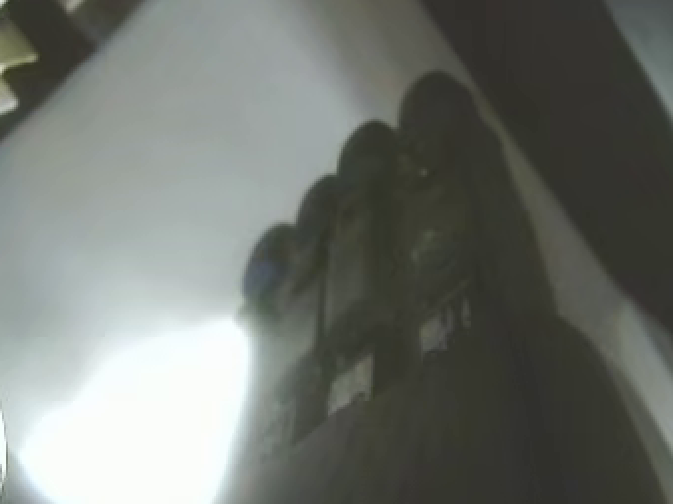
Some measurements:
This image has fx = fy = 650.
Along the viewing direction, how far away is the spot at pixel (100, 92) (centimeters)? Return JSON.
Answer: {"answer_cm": 44.9}
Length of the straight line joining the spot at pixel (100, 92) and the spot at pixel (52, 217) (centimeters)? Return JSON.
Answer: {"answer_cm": 11.0}
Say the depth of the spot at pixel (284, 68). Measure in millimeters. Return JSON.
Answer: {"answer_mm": 412}
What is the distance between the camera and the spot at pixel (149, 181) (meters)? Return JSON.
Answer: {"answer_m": 0.464}
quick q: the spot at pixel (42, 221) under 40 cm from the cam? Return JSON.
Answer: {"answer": false}
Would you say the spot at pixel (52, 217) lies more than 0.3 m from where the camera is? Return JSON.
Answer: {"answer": true}
